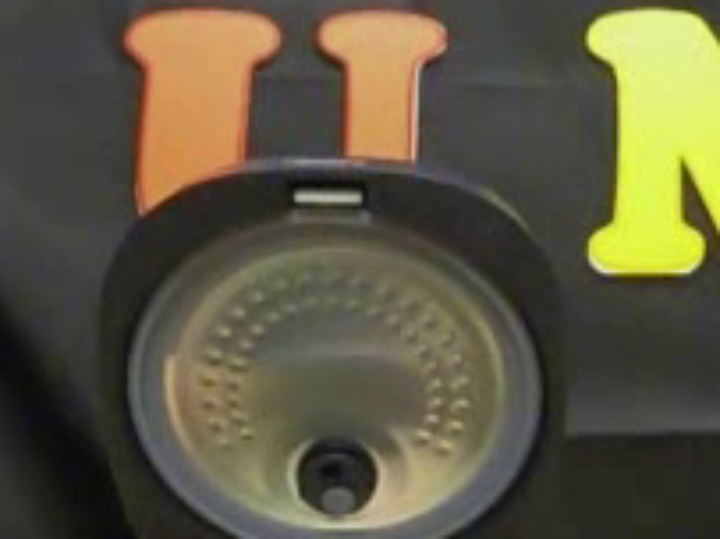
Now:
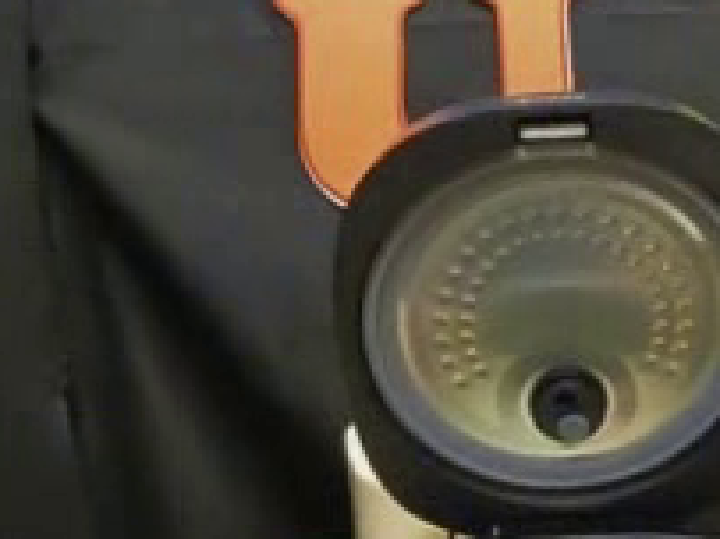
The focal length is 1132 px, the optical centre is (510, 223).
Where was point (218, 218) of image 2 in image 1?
[46, 256]
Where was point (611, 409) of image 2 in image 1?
[381, 485]
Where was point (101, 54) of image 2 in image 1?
out of view
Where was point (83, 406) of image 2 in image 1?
out of view
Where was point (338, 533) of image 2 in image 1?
out of view
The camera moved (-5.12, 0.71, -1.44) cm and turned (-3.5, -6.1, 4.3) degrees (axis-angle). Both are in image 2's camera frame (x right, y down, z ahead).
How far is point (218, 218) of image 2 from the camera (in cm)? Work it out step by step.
Match in image 1: (46, 256)
Lens distortion: too large to triangulate
Estimated depth ≈ 117.9 cm
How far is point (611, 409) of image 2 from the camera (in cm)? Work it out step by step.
Match in image 1: (381, 485)
Lens distortion: too large to triangulate
Estimated depth ≈ 60.0 cm
